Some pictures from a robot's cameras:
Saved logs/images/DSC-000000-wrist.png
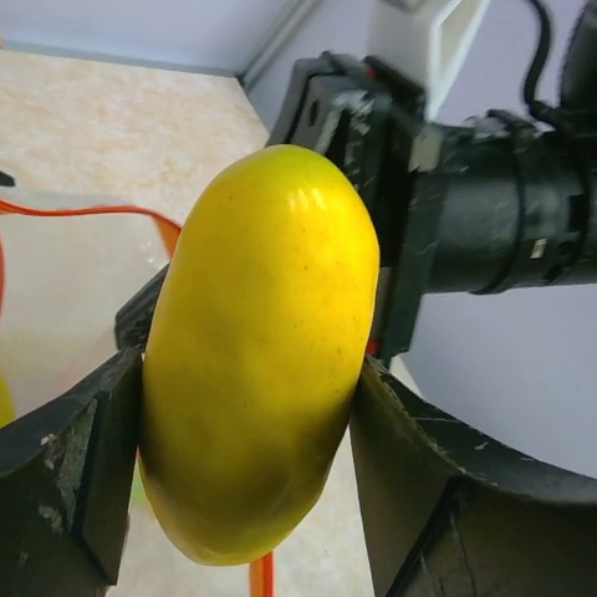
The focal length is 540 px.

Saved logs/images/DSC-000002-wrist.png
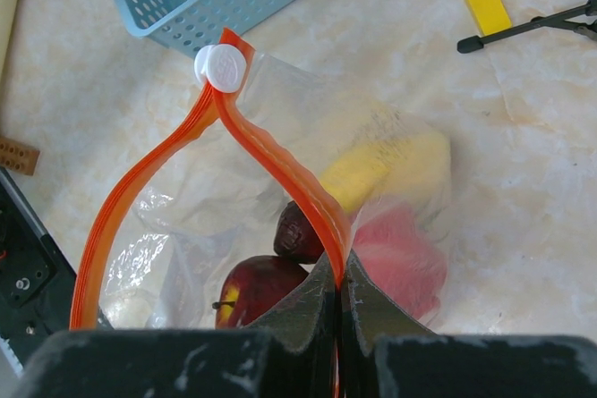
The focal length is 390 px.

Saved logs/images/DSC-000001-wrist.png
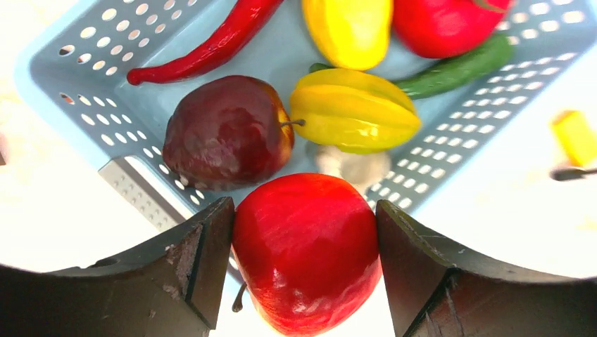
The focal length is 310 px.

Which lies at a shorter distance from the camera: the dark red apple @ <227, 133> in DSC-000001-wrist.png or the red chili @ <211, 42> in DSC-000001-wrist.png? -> The dark red apple.
